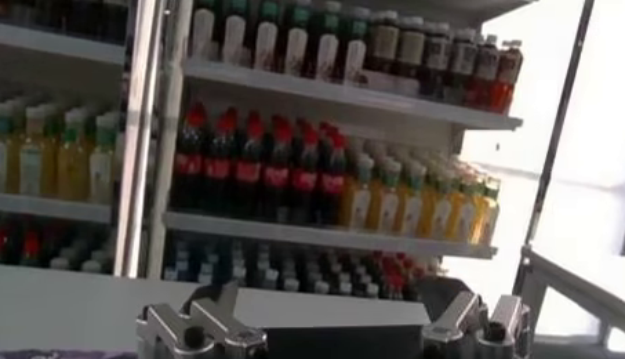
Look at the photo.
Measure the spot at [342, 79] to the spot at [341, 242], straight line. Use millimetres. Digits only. 408
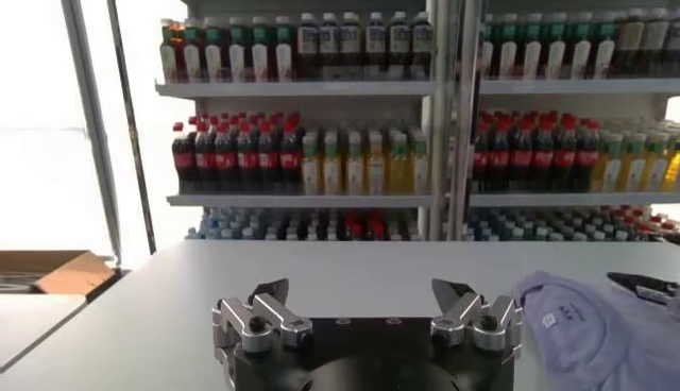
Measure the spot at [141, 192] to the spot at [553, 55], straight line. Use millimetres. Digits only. 1342
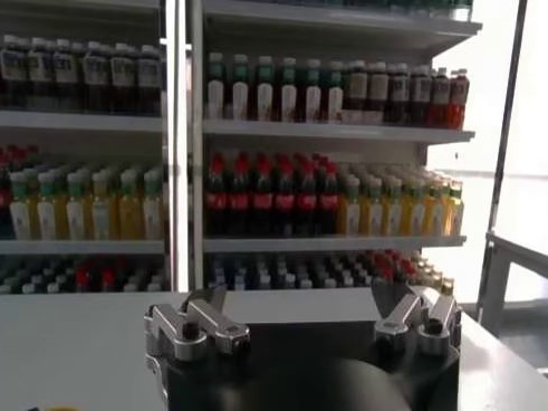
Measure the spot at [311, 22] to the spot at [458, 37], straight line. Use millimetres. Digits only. 521
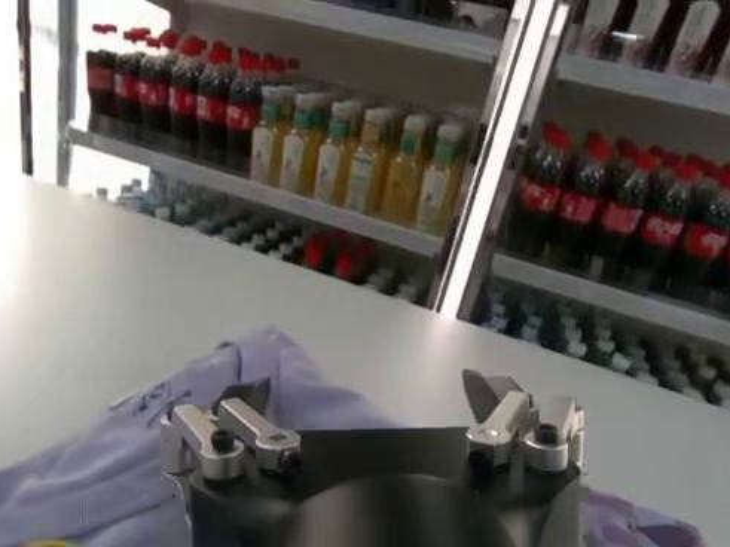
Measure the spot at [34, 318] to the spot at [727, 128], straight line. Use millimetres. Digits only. 1309
